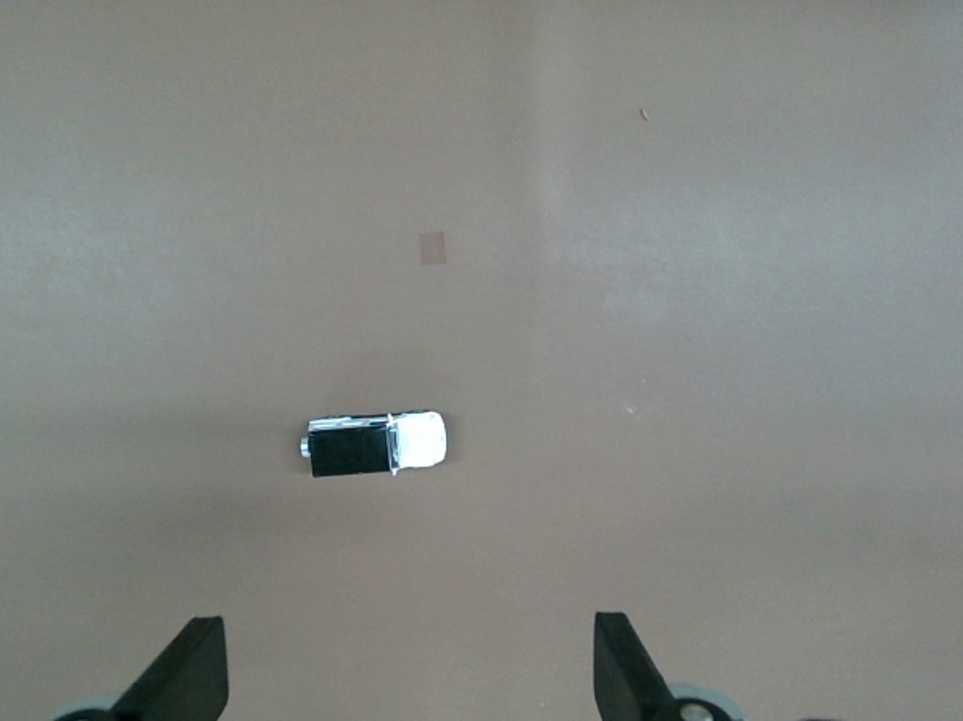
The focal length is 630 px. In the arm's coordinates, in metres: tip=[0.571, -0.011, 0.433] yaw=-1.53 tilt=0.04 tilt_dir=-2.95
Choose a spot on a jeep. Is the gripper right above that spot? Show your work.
Jeep: pixel (376, 446)
Going straight down, the gripper lands at: (439, 399)
Offset right in the image ~ -0.056 m
Offset up in the image ~ -0.035 m
Image right, in the arm's axes = (cos(yaw), sin(yaw)) = (cos(-1.53), sin(-1.53)) = (0.041, -0.999)
Image up, in the arm's axes = (-sin(yaw), cos(yaw)) = (0.999, 0.041)
Move = offset right * image right + offset up * image up = -0.056 * (0.041, -0.999) + (-0.035) * (0.999, 0.041) = (-0.037, 0.055) m
New position = tip + move = (0.571, -0.011) + (-0.037, 0.055) = (0.534, 0.044) m
Length of the move = sqrt((-0.037)**2 + 0.055**2) = 0.066 m
Lined up (within 0.02 m)? 0.066 >= 0.02, so no
